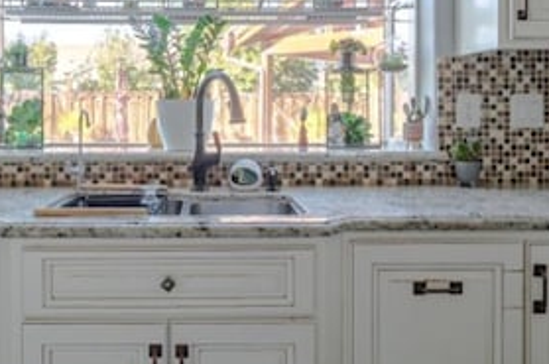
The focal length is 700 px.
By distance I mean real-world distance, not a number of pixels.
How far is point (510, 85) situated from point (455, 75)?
0.65ft

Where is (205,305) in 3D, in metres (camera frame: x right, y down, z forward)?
(-0.18, 0.32, 1.83)

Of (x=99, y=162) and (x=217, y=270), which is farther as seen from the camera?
(x=99, y=162)

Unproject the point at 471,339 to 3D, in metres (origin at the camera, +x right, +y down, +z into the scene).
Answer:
(0.51, 0.41, 1.98)

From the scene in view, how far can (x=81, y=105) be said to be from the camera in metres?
2.60

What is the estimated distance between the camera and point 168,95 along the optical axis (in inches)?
99.4

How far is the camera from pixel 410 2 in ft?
8.75

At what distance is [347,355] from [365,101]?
114cm

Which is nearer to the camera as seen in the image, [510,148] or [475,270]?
[475,270]

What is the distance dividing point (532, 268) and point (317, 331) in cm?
59

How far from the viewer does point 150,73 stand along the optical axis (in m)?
2.60

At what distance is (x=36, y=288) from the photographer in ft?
5.84

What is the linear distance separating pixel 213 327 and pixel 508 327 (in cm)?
78

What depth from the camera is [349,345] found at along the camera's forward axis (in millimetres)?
1939

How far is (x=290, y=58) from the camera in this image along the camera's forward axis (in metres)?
2.71

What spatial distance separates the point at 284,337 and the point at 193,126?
2.96ft

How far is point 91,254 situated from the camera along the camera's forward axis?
5.88 feet

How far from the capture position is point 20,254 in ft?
5.83

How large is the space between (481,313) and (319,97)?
1.07 meters

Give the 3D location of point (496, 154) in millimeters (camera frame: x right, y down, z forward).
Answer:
(784, -107, 2631)
